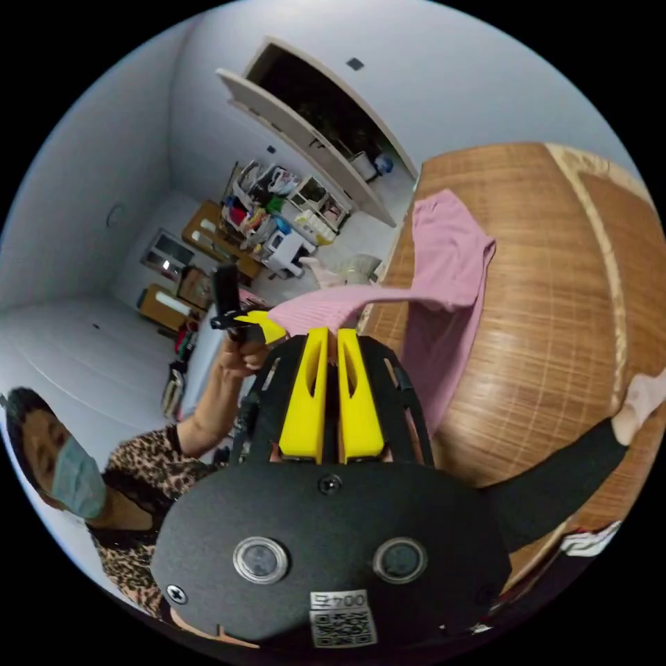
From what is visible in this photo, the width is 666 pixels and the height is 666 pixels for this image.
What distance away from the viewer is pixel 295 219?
207.7 cm

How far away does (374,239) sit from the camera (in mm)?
1796

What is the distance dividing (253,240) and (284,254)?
1.505ft

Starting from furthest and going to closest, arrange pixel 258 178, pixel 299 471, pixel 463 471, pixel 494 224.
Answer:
pixel 258 178, pixel 494 224, pixel 463 471, pixel 299 471

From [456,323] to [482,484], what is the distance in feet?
1.230

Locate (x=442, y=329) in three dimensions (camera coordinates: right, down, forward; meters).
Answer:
(0.267, -0.025, 0.445)

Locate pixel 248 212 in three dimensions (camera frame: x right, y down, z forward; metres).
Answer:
(-1.162, -1.674, 2.115)

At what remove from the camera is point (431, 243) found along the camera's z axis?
1.832ft

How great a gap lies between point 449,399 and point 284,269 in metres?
2.596

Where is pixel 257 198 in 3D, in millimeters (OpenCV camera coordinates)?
(-972, -1732, 1928)

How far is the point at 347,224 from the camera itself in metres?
2.249

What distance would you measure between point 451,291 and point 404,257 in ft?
0.797

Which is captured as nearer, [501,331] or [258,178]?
[501,331]

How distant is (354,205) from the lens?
210.6cm

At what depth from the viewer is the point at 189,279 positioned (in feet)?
9.869

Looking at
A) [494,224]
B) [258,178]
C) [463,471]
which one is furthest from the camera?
[258,178]

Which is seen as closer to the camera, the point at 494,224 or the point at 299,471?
the point at 299,471

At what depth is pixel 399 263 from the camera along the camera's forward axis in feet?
2.089

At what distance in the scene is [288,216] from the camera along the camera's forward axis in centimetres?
207.5

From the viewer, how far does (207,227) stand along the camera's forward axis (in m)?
3.077

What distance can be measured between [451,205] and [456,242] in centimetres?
18.8

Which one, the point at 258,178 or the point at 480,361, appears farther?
the point at 258,178

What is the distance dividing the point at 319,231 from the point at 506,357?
7.682ft
